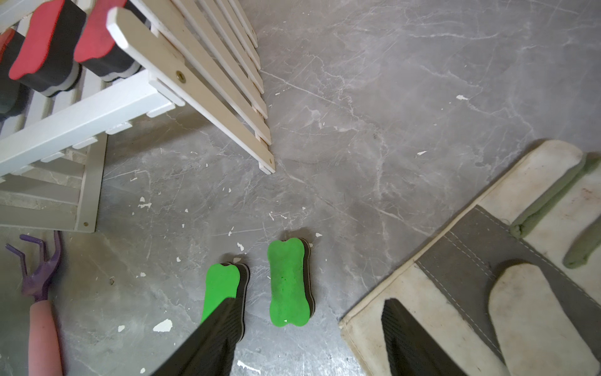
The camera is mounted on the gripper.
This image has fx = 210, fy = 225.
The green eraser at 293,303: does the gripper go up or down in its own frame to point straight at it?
Down.
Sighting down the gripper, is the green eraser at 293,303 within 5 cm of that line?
no
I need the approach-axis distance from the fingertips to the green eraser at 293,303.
66 mm forward.
